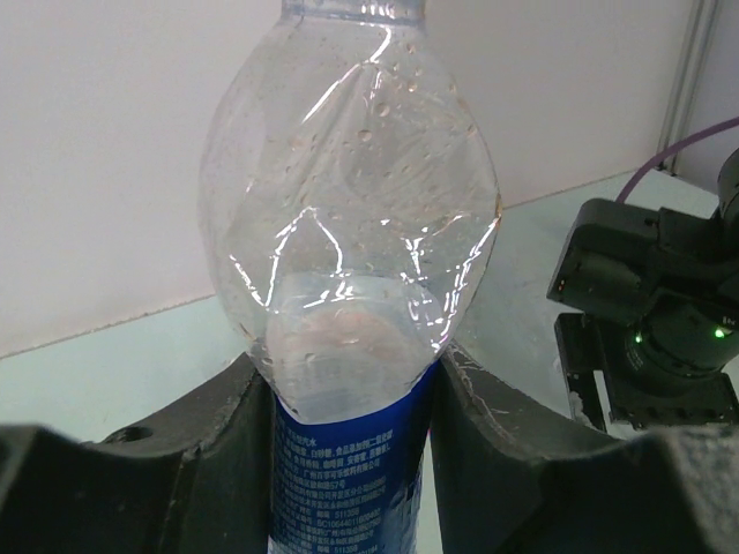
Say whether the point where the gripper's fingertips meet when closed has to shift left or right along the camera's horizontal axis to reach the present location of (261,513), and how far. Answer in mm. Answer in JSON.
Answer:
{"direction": "left", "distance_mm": 20}

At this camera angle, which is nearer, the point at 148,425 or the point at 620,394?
the point at 148,425

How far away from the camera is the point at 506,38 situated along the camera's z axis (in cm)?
70.4

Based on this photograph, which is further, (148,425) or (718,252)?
(718,252)

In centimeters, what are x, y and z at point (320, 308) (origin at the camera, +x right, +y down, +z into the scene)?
(-0.8, 0.5, 8.4)

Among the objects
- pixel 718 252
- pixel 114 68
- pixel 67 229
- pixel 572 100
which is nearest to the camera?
pixel 718 252

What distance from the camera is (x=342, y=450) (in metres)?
0.093

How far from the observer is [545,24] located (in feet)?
2.348

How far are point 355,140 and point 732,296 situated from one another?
0.257 meters

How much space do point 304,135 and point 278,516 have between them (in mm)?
80

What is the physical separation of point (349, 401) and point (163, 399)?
20.99 inches

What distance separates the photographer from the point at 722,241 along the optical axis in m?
0.262

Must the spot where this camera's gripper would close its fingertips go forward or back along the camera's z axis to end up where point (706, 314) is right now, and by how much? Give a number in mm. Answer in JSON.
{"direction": "forward", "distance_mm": 127}

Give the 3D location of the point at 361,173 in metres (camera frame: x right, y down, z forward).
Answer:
(-0.001, -0.018, 0.086)

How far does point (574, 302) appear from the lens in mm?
308

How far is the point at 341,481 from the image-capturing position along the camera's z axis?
0.097 m

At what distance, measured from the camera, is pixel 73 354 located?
63.6 cm

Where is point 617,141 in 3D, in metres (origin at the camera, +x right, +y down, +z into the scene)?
(0.440, -0.241, 0.879)

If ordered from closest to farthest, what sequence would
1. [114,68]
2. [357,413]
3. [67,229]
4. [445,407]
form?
[357,413]
[445,407]
[114,68]
[67,229]

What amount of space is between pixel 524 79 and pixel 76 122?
2.006 feet

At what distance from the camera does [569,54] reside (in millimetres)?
757

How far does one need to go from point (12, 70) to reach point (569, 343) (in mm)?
611

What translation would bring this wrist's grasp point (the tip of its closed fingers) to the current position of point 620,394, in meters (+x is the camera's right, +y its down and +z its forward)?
(0.182, 0.065, 0.202)

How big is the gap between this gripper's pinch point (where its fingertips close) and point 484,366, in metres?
0.425

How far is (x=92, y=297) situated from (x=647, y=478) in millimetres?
741

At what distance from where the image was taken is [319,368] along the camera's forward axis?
85 millimetres
